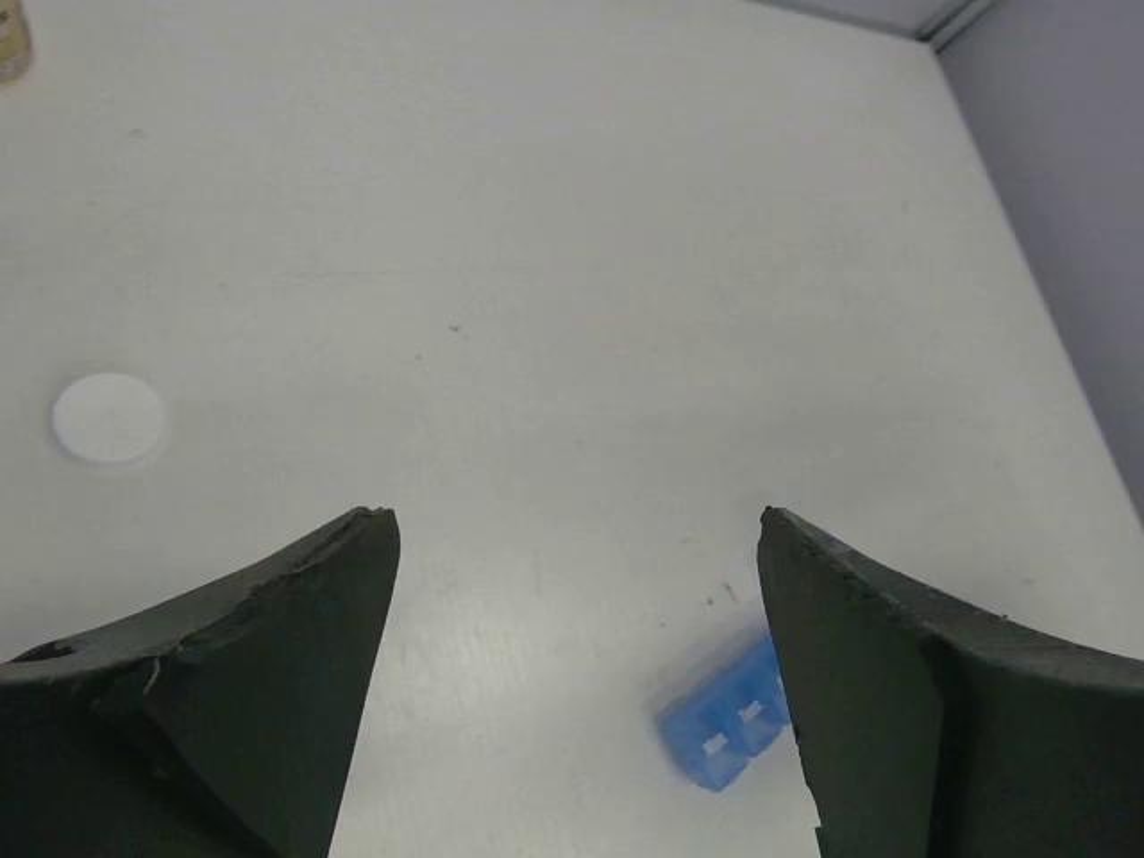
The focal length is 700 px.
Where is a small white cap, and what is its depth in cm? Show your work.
Location: (109, 415)
Edge pixels: (109, 374), (109, 463)
Size in the image = 463 - 374 = 89 px
Actual size ≈ 3.9 cm
Depth = focal length * actual size / size in the image = 700 * 3.9 / 89 = 30.7 cm
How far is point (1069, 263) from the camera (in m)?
0.686
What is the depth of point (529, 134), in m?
0.443
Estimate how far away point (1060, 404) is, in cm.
63.3
